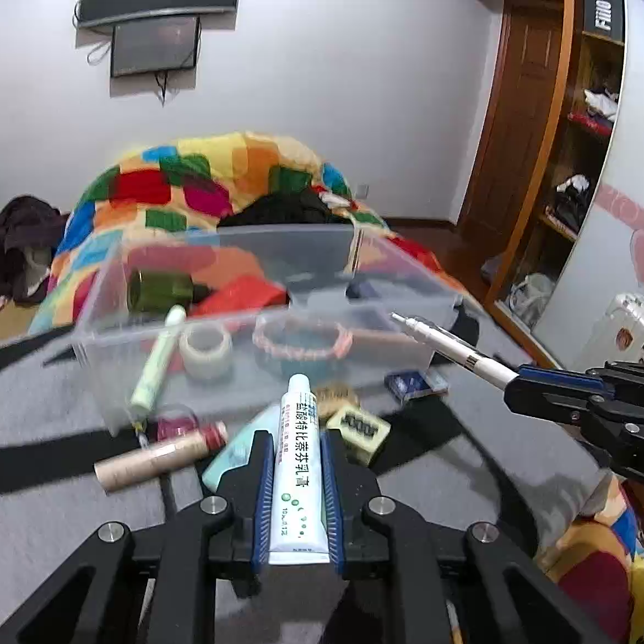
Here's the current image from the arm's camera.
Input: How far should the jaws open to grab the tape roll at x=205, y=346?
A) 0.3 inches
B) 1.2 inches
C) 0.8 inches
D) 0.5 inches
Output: B
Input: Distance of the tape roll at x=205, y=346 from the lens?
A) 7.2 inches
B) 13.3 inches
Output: A
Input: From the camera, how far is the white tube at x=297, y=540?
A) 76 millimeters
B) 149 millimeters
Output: A
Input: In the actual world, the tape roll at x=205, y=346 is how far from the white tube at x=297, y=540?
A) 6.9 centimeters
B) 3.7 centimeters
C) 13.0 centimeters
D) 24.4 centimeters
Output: C
